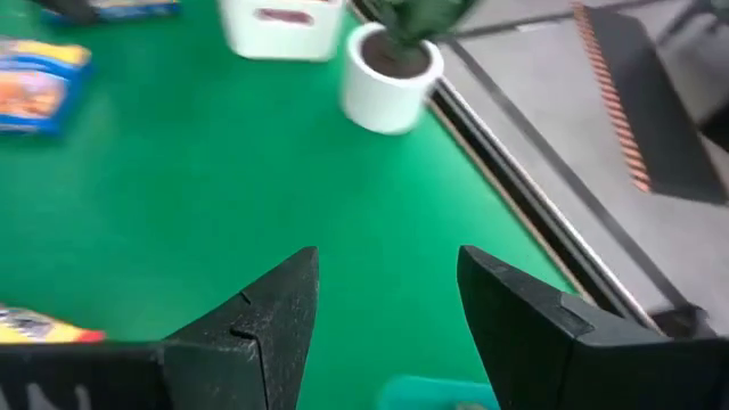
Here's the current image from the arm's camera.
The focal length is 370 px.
Query: Determine whether pixel <254, 321> or pixel <682, 252> is closer to the camera.
Result: pixel <254, 321>
Query: Determine whether pixel <641, 183> or pixel <292, 198> is closer to the camera.
Result: pixel <292, 198>
Query: Determine whether pixel <292, 141> or pixel <407, 386> is closer to the camera.
Result: pixel <407, 386>
Query: What's the camera depth reading for pixel <371, 215>?
Result: 36.2 centimetres
Query: What is the true 3D distance from pixel <254, 321> to pixel <641, 183>?
Result: 203.5 centimetres
